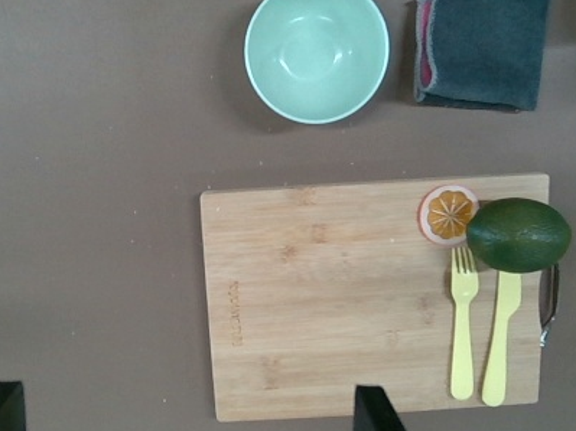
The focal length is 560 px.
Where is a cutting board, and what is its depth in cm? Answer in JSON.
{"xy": [329, 300], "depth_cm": 54.3}
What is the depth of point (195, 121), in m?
0.53
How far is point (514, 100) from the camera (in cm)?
49.6
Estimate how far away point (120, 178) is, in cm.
53.7
